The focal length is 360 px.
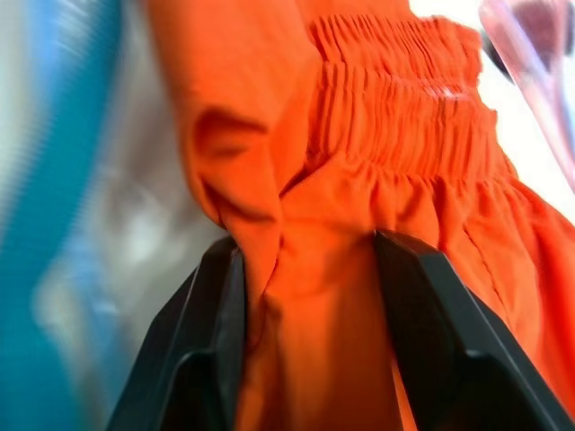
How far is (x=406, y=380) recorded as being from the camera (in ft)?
0.250

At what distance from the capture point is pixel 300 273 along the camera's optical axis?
8.5 centimetres

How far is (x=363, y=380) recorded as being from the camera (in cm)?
7.7

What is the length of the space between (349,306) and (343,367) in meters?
0.014

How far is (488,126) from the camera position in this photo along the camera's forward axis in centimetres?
12.6

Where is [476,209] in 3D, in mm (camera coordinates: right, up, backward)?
(63, 2, -116)

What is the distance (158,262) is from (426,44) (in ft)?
0.380

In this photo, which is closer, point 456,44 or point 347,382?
point 347,382

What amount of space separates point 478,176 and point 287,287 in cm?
8.1

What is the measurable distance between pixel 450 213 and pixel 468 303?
5.1cm

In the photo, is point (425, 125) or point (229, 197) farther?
point (425, 125)

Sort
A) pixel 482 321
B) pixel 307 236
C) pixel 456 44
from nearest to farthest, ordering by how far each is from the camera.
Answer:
pixel 482 321 < pixel 307 236 < pixel 456 44

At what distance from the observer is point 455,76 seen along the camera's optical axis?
127mm

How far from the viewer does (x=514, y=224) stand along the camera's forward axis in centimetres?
12.1

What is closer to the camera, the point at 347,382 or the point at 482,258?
the point at 347,382

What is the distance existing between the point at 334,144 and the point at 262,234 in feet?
0.122

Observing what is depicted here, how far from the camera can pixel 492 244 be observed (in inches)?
4.42

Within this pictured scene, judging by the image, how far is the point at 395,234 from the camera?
9.2 cm

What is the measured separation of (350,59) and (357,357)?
0.085 metres

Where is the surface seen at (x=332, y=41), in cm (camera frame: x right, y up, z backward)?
(1.5, 5.4, -10.9)

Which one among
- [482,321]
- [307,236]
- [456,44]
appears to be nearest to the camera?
[482,321]

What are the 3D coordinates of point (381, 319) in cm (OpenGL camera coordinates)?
(2.4, -2.5, -8.6)

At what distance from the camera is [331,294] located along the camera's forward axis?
0.085 m
